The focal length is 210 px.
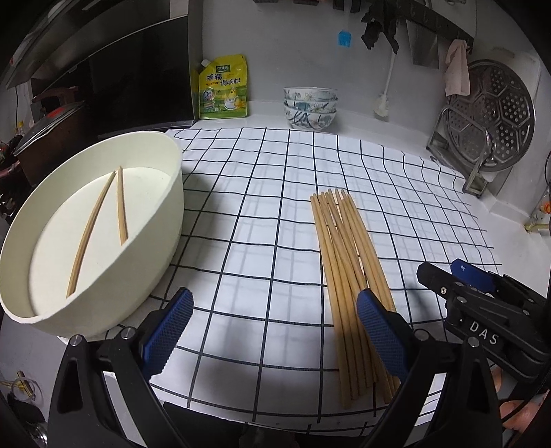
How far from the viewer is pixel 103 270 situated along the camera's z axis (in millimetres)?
92

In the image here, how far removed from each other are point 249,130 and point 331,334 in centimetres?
37.2

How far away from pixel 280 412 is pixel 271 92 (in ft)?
1.94

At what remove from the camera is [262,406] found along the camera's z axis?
11.1cm

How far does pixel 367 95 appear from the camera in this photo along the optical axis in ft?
1.40

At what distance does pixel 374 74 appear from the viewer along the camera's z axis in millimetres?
377

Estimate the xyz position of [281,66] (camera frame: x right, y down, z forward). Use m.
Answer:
(0.015, -0.402, 0.401)

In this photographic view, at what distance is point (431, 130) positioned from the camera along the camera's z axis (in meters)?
0.45

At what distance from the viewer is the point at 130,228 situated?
186 mm

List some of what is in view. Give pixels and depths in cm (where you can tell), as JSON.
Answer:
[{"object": "checked cloth", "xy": [262, 213], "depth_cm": 24.6}, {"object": "cream round basin", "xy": [151, 248], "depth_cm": 13.5}, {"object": "yellow pouch", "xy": [223, 87], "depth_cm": 42.9}, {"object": "dark pot", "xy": [41, 130]}, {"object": "steel steamer rack", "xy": [489, 120]}]

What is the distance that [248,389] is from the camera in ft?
0.39

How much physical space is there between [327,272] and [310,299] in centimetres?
3.2

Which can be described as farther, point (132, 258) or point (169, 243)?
point (169, 243)

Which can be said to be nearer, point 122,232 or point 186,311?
point 186,311

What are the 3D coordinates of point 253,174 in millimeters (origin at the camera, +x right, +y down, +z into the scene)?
(-32, -81, 297)

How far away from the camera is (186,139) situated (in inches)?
14.46

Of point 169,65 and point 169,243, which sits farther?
point 169,65

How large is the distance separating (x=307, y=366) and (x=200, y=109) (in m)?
0.57
